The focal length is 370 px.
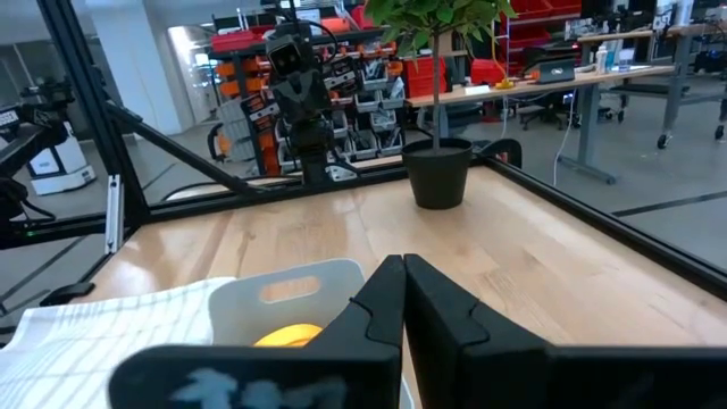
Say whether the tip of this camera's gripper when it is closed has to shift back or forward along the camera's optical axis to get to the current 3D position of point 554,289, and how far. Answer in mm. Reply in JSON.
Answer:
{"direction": "forward", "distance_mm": 286}

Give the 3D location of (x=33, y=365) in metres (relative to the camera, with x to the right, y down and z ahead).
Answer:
(-0.325, 0.155, 0.356)

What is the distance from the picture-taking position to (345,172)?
2.646ft

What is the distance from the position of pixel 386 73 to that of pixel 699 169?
2.57 metres

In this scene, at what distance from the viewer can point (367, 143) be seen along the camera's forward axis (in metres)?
2.62

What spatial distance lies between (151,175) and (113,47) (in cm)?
191.0

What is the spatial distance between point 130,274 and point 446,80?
2.58 m

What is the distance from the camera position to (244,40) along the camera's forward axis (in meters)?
2.64

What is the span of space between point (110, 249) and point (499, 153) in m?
0.78

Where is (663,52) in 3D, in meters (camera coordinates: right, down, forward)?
(2.785, -1.442, 3.392)

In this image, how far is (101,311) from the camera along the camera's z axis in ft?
1.44

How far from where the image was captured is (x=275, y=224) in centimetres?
65.2

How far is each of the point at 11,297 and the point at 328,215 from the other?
2.87 meters

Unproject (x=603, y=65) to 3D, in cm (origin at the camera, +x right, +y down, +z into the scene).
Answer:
(179.1, -106.7, 273.3)

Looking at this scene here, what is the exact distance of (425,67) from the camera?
8.205 feet

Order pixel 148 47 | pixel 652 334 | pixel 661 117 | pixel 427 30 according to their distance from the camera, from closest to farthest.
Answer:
pixel 652 334 < pixel 427 30 < pixel 661 117 < pixel 148 47

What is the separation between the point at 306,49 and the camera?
1.872 feet

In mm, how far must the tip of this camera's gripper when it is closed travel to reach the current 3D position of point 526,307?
318

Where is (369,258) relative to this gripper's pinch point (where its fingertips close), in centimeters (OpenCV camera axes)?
(-0.5, 5.2, 39.5)

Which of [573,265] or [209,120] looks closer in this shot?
[573,265]

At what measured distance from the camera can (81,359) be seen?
36.0 cm

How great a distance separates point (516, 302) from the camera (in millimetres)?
384

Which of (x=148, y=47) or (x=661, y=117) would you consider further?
(x=148, y=47)

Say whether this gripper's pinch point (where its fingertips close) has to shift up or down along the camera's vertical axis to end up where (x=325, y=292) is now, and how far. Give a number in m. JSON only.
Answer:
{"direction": "down", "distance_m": 0.066}

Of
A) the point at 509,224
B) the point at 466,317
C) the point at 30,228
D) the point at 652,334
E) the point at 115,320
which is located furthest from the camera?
the point at 30,228

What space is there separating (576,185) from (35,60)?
19.377 ft
